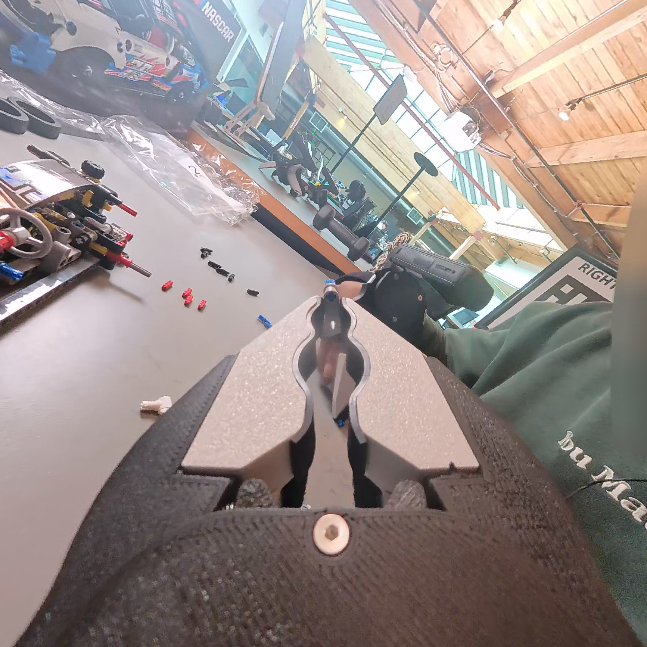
depth from camera for the surface at x=476, y=314
In meters, please.
3.912
Can you tell me which is farther away, the surface at x=541, y=207 or the surface at x=49, y=193?
surface at x=541, y=207
How far back from the lens is the surface at x=243, y=63 (meters)?
1.083
Compute the depth of the surface at x=235, y=487 in camera coordinates. In meters, please.
0.062
Based on this photo, what's the distance between the surface at x=2, y=136 and the surface at x=235, y=487 (meters)?
0.413
the depth at the surface at x=2, y=136 (meters)?
0.290
I need to know if the surface at x=390, y=400 is closer than 0.2 meters to the camera. Write 1 for yes and 0 for no.
1
Give the 3D distance separating the surface at x=541, y=207 and the surface at x=390, y=400. In meters, please.
6.300
